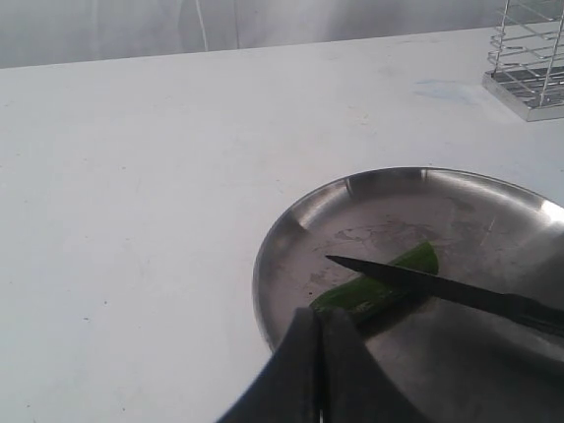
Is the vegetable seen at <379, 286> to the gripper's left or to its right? Right, judging by the image.
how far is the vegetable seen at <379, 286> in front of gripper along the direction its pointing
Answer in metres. 0.171 metres forward.
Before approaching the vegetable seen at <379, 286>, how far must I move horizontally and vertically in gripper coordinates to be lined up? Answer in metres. You'd move 0.040 metres right and 0.079 metres down.
